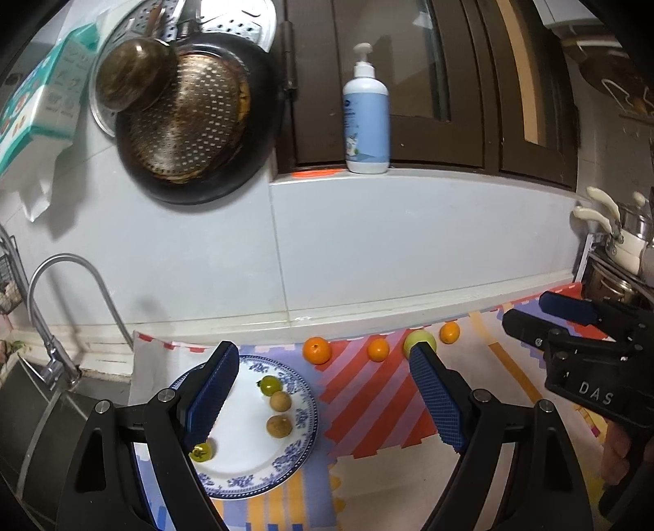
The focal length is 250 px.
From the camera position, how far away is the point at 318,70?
0.28m

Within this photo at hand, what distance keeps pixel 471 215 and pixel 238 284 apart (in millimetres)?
366

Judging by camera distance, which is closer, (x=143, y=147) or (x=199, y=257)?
(x=143, y=147)

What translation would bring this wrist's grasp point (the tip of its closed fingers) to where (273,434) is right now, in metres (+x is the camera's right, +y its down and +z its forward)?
(-0.056, 0.139, 0.105)

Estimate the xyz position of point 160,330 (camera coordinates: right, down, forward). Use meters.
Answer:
(-0.282, 0.090, 0.359)

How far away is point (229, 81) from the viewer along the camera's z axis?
185mm

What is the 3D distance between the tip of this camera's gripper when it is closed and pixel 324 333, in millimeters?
254

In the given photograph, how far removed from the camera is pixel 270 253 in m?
0.33

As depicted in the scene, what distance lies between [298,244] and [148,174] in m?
0.21

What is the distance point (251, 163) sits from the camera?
0.26 m

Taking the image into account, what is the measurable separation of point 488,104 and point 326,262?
42.4 centimetres

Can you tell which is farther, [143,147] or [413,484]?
[143,147]

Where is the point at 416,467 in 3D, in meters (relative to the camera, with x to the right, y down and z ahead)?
(0.097, 0.201, 0.196)

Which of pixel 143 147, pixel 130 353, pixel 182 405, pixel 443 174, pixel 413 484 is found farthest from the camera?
pixel 130 353

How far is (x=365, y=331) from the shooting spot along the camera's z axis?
0.39 metres

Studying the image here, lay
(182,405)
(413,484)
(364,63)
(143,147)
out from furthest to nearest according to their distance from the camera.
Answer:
(364,63), (143,147), (413,484), (182,405)

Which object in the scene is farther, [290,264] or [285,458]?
[290,264]

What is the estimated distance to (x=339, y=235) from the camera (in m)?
0.33

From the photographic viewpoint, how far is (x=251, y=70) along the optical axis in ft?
0.61

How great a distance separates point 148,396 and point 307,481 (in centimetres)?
24.2

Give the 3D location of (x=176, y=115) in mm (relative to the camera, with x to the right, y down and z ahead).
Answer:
(-158, -173, 193)

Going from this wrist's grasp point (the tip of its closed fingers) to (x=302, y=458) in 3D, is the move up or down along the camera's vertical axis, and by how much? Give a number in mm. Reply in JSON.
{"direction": "down", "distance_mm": 152}

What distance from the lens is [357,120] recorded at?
27.1cm

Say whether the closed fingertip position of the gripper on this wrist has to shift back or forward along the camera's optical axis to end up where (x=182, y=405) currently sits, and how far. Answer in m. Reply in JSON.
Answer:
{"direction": "back", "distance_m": 0.064}

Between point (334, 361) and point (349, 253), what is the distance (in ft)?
0.52

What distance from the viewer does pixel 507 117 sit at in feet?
1.03

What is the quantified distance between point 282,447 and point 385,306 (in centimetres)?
25.6
